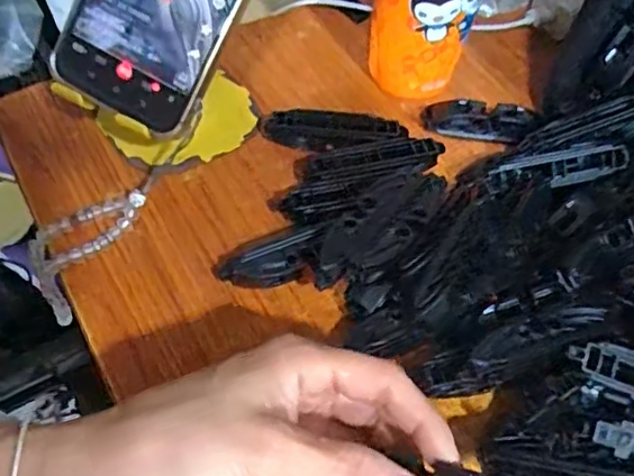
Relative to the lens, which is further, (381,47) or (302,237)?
(381,47)

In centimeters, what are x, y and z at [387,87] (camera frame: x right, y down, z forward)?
(4.7, -10.0, 42.4)

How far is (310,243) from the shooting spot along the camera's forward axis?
32.6 cm

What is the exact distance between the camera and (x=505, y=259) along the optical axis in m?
0.31

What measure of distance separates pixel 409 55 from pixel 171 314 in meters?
0.21

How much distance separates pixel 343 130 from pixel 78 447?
0.24 metres

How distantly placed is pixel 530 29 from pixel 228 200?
10.58 inches

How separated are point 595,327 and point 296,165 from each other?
0.18m

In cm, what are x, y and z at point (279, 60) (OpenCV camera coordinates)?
(-2.6, -12.3, 44.2)

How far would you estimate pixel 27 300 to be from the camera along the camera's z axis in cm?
68.4

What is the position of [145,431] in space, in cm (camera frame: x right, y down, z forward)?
(-5.6, 6.3, 20.8)

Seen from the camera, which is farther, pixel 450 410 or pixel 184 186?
pixel 184 186

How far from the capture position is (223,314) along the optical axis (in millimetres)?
318

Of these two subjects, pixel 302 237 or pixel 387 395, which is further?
pixel 302 237

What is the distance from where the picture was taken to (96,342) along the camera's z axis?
30.5cm

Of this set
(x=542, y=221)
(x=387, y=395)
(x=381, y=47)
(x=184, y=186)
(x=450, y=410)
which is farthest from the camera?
(x=381, y=47)

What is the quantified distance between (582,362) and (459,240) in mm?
77

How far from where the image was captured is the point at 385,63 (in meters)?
0.41

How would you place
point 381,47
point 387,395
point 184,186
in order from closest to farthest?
point 387,395, point 184,186, point 381,47

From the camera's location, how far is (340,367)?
237 mm

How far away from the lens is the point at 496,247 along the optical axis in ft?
1.02

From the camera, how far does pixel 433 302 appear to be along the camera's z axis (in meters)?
0.29

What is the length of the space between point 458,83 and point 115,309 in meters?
0.26
